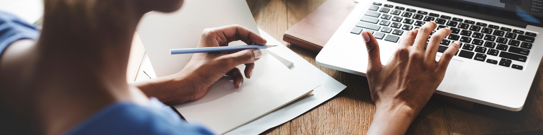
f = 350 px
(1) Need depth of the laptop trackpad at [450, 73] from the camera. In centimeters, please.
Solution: approx. 53 centimeters
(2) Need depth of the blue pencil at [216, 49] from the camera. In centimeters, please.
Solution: approx. 53 centimeters
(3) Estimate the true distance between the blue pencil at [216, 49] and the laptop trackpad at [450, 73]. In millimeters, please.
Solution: approx. 356 millimeters
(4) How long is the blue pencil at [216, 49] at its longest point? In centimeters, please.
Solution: approx. 16 centimeters
